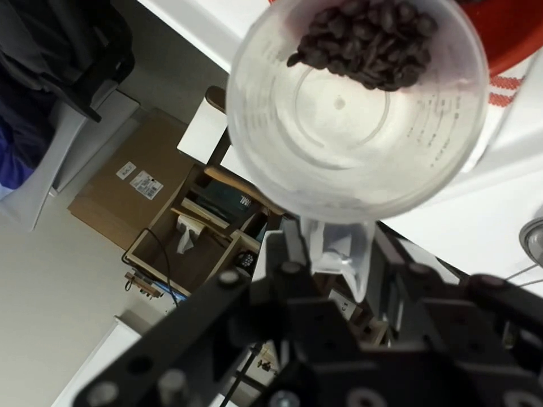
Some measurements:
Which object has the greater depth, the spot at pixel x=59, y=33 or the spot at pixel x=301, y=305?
spot at pixel x=59, y=33
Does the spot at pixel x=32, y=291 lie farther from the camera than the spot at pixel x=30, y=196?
Yes
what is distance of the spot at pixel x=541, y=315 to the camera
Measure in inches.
4.3
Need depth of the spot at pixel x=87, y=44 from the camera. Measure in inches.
45.9
